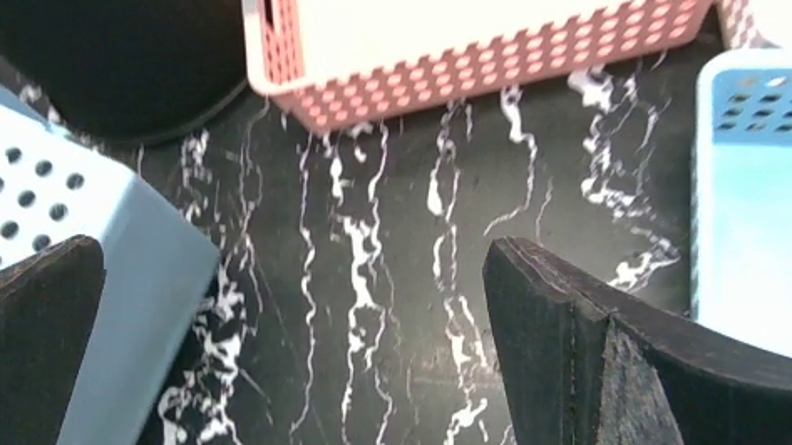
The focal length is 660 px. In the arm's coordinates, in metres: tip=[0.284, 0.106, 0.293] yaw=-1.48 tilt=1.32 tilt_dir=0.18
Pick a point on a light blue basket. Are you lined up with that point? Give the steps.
Light blue basket: pixel (779, 127)
Going straight down, the gripper lands at: (464, 386)
Error right in the picture: about 0.194 m
Error up in the picture: about 0.129 m
Picture right, in the arm's axes = (cos(yaw), sin(yaw)) = (cos(-1.48), sin(-1.48)) = (0.091, -0.996)
Picture up, in the arm's axes = (-sin(yaw), cos(yaw)) = (0.996, 0.091)
Move = error right * picture right + error up * picture up = 0.194 * (0.091, -0.996) + 0.129 * (0.996, 0.091) = (0.146, -0.181) m
Goal = tip + move = (0.284, 0.106) + (0.146, -0.181) = (0.430, -0.075) m
Length of the move = sqrt(0.146^2 + (-0.181)^2) = 0.233 m
Lined up (within 0.02 m)? 0.233 >= 0.02, so no
